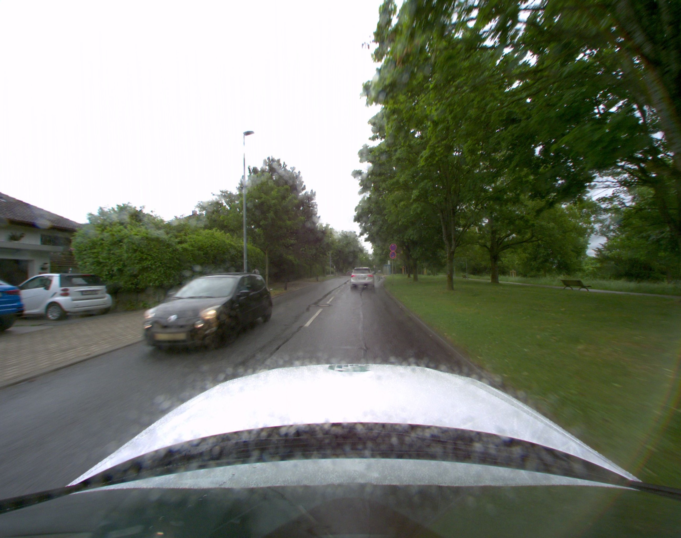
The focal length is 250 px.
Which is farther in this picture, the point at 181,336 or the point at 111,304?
the point at 111,304

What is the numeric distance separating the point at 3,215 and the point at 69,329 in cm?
1867

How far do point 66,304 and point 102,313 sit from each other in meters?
1.36

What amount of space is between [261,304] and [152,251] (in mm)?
6754

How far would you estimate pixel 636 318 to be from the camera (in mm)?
5299

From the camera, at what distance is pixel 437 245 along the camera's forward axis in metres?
19.8

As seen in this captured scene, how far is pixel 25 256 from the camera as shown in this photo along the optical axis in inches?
402

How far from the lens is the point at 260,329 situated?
21.2 ft

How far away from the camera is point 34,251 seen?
10.5 meters

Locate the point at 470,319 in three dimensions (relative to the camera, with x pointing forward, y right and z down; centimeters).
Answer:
(615, 303, 124)

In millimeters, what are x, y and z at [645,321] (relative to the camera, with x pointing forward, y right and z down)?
(4930, 5807, 1031)

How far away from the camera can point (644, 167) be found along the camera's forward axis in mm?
3961

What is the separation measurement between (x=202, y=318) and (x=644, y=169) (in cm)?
794

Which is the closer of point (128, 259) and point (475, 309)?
point (475, 309)

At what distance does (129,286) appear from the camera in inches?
413

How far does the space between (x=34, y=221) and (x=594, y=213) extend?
116 feet

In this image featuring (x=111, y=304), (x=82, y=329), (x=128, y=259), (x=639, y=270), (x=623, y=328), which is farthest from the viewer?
(x=639, y=270)

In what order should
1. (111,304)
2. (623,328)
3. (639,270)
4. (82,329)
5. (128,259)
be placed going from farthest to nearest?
(639,270), (128,259), (111,304), (82,329), (623,328)

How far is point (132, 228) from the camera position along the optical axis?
10.7 meters

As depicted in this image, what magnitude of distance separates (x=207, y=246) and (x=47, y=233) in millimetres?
17194

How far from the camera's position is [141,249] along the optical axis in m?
10.3

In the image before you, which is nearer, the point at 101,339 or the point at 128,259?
the point at 101,339

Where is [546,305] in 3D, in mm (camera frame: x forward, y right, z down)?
(7444, 5881, 1099)
